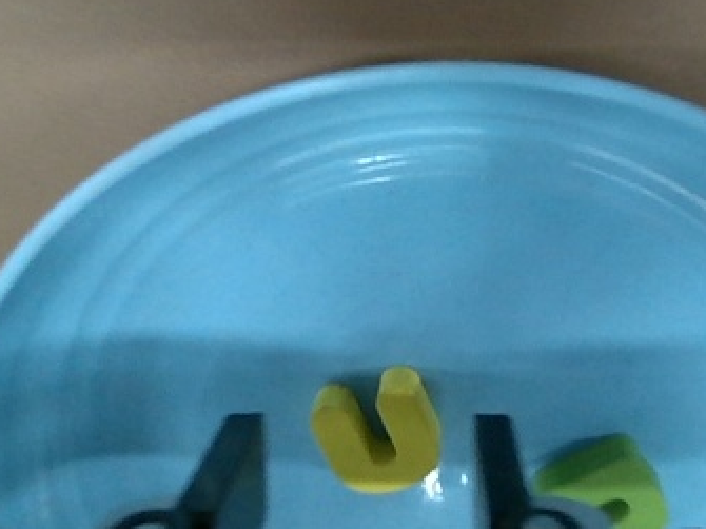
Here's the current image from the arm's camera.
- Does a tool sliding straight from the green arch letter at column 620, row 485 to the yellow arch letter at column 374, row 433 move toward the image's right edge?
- no
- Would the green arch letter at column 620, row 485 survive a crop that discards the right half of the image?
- no
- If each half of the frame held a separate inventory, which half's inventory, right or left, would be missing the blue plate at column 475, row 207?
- left
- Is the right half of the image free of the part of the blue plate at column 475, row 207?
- no
